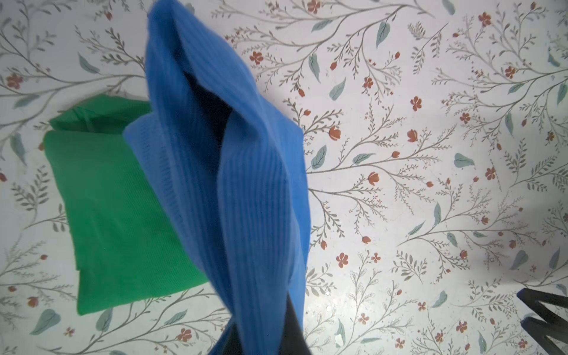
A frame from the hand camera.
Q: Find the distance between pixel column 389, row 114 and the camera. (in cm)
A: 25.4 centimetres.
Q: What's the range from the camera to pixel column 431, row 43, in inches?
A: Maybe 10.1 inches.
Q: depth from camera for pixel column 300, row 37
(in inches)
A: Looks like 9.4 inches.
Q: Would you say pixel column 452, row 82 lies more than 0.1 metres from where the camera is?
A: Yes.
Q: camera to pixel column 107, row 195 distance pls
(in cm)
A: Close to 17.4 centimetres.
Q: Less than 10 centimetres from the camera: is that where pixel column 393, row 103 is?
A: No.
